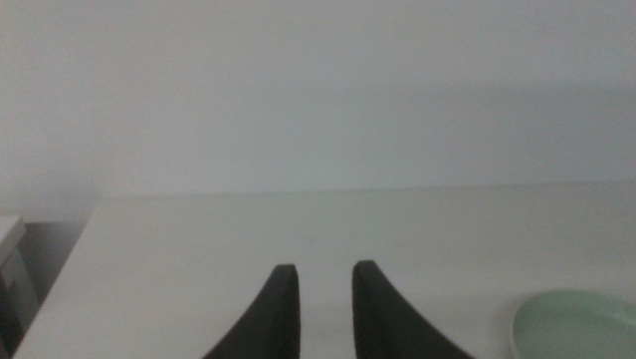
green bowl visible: yes
